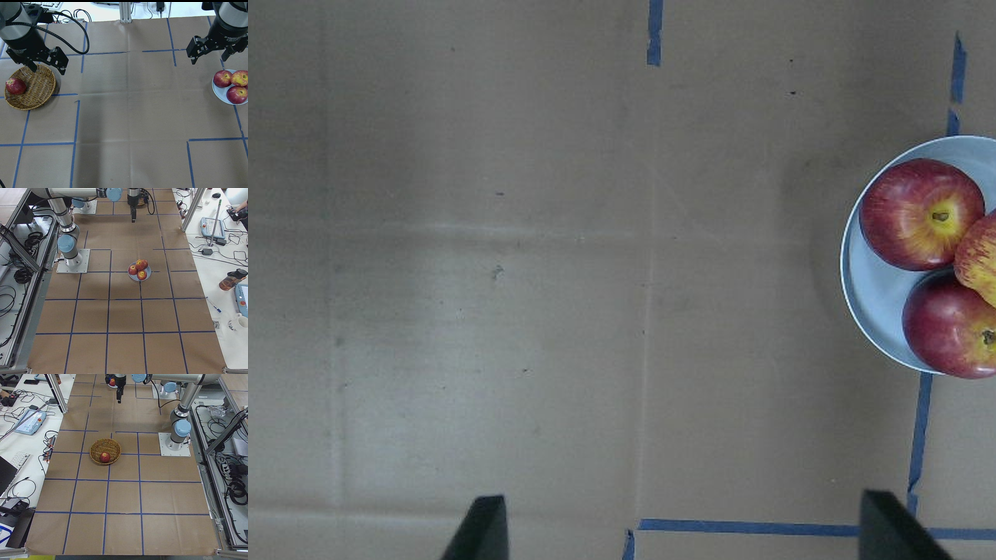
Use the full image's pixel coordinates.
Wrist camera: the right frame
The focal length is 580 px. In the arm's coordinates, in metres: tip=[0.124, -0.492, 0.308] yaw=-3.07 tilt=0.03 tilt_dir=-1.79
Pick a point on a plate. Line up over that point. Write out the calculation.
Plate: at (853, 267)
Spot straight below the gripper: (651, 347)
Offset right in the picture ~ 0.158 m
Offset up in the picture ~ 0.061 m
Picture right, in the arm's axes = (cos(yaw), sin(yaw)) = (cos(-3.07), sin(-3.07)) = (-0.997, -0.072)
Picture up, in the arm's axes = (-sin(yaw), cos(yaw)) = (0.072, -0.997)
Move = offset right * picture right + offset up * picture up = 0.158 * (-0.997, -0.072) + 0.061 * (0.072, -0.997) = (-0.153, -0.072) m
Goal = tip + move = (0.124, -0.492) + (-0.153, -0.072) = (-0.029, -0.564) m
Distance to move = sqrt((-0.153)**2 + (-0.072)**2) = 0.169 m
Lined up before moving (within 0.02 m)? 0.169 >= 0.02, so no
